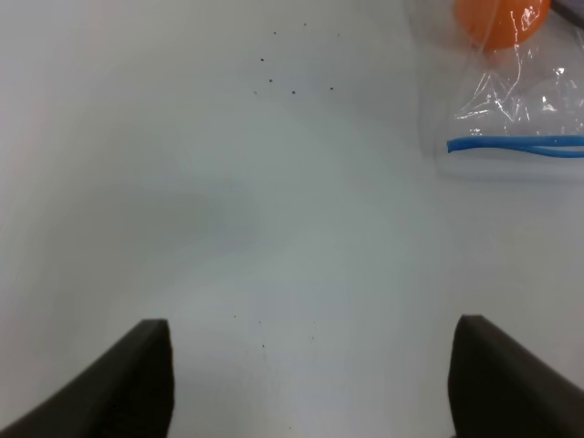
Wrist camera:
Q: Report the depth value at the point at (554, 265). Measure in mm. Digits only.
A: 338
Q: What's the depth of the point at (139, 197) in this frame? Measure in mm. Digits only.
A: 335
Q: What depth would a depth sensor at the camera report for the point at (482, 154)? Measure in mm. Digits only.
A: 348
